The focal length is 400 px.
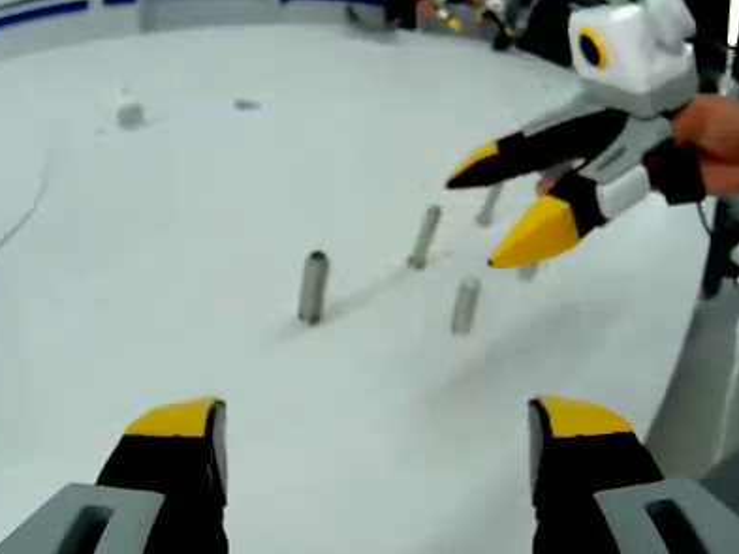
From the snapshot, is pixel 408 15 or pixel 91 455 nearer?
pixel 91 455

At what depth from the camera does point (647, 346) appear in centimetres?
31.0

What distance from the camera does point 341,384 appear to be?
24.4 centimetres

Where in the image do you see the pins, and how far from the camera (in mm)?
[313, 286], 247 mm

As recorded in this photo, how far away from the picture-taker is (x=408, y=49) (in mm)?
985

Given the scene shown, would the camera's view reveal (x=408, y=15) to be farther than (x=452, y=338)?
Yes

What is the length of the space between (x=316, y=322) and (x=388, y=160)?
10.22 inches

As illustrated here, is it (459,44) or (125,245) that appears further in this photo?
(459,44)

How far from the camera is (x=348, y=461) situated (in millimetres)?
209

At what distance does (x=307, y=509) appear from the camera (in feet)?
0.602

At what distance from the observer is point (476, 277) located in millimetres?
339

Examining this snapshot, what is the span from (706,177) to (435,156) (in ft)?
1.147

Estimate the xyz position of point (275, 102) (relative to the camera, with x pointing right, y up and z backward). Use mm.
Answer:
(-139, 252, -531)

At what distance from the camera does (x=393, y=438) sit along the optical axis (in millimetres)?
223

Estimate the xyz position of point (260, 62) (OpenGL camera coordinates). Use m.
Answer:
(-0.212, 0.402, -0.662)

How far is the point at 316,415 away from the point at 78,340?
0.544 ft

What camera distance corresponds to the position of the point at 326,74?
67.0 cm

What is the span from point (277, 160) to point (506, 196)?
0.275 m
